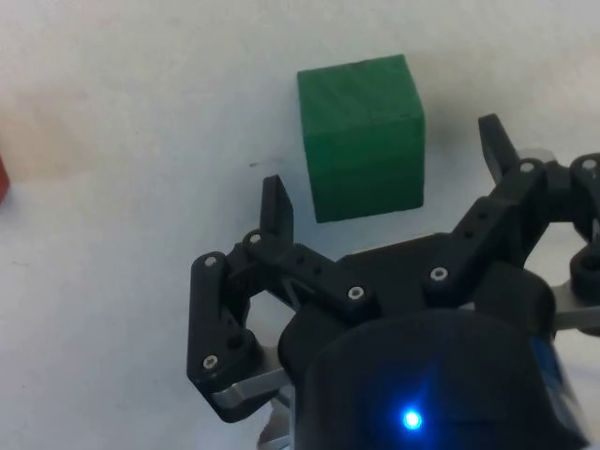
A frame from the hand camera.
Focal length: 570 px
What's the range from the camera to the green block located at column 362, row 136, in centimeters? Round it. 22
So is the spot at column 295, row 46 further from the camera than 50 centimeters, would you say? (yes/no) No.
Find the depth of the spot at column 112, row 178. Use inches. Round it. 11
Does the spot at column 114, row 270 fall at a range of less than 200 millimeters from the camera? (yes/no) No.
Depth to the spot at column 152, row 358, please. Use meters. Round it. 0.40
